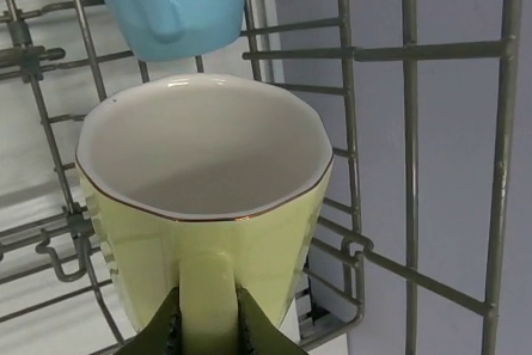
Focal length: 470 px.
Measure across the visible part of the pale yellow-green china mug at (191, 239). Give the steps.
True size ≈ 7.2 cm
Edge pixels: (88, 209), (300, 271)
Size in pixels = √((300 − 88)² + (271 − 209)²) = 221 px
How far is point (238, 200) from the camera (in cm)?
18.6
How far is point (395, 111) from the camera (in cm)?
32.5
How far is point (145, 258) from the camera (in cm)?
14.2
